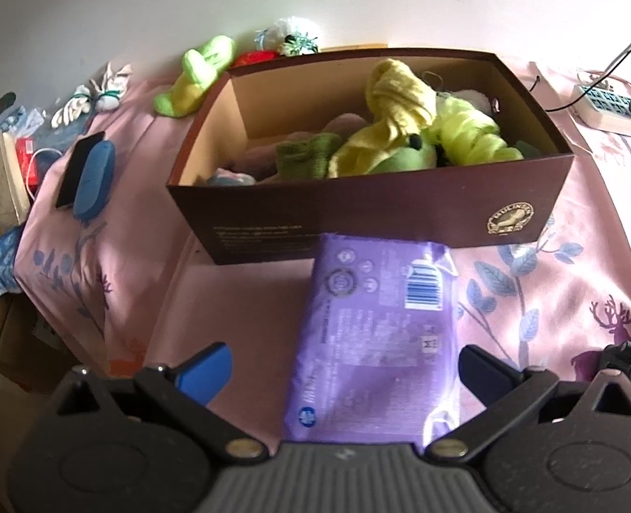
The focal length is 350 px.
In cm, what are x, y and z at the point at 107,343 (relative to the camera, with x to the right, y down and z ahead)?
(-25.9, 10.4, 36.4)

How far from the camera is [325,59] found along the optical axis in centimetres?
35.1

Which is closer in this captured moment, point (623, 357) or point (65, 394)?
point (65, 394)

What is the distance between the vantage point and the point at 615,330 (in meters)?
0.221

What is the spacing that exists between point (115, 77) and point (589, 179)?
2.891ft

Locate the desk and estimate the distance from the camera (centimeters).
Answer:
(572, 288), 25.4 centimeters

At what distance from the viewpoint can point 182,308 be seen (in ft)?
1.031

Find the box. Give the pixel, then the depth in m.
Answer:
[384,213], 0.248 m

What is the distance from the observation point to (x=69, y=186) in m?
0.486

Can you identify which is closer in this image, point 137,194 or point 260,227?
point 260,227

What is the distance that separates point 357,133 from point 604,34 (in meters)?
0.648

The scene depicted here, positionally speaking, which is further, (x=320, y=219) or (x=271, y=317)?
(x=271, y=317)

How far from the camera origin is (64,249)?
0.430 meters

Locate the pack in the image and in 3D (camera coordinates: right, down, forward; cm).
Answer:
[375,344], at (3.7, 5.5, 21.0)

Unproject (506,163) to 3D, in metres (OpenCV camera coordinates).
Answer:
(0.128, -0.064, 0.205)

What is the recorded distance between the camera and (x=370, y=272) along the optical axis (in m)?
0.233

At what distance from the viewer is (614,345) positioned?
0.201 metres

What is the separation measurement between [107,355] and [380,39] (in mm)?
670

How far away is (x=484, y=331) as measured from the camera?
253 millimetres

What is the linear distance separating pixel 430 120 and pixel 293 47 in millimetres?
370
